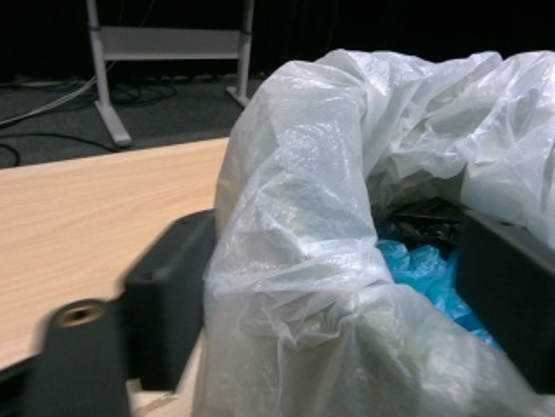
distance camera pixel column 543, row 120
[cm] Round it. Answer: 19
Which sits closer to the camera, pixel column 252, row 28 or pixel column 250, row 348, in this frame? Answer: pixel column 250, row 348
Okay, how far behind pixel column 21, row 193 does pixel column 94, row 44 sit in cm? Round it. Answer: 129
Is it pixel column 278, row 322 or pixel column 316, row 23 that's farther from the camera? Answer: pixel column 316, row 23
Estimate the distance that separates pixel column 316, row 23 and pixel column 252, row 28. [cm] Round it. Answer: 38
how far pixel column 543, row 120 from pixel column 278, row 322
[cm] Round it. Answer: 19
